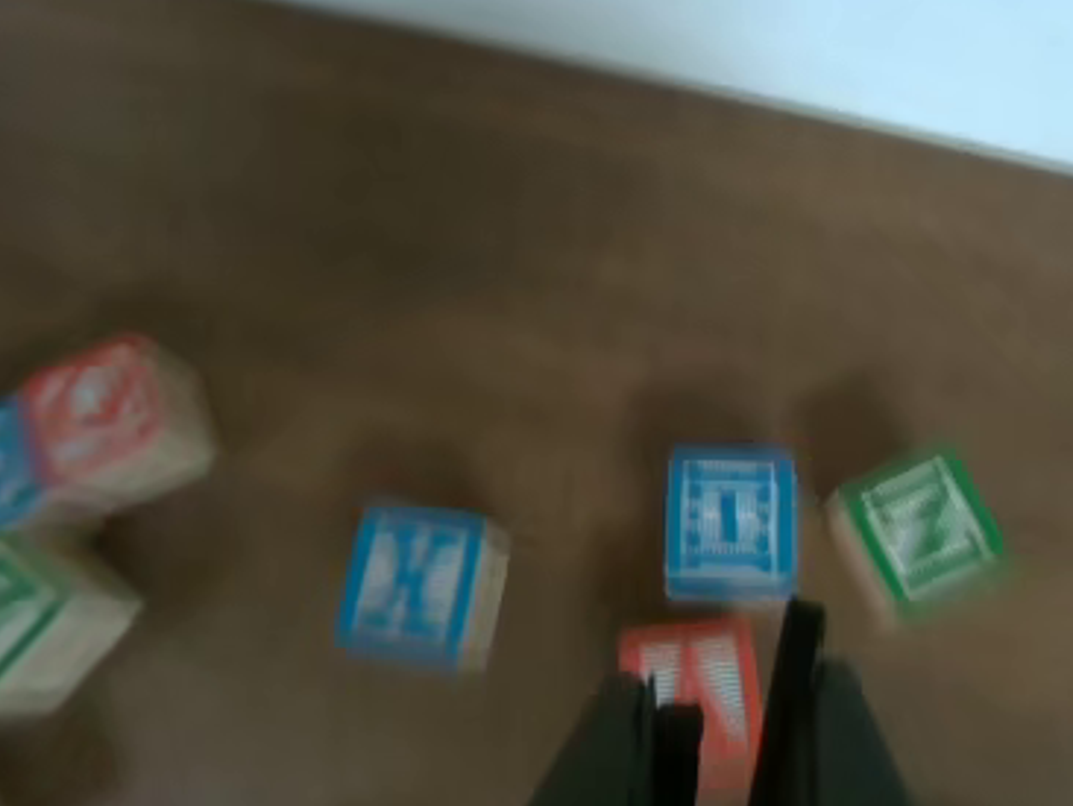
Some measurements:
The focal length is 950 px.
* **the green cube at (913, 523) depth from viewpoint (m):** 0.224
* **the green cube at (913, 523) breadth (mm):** 34
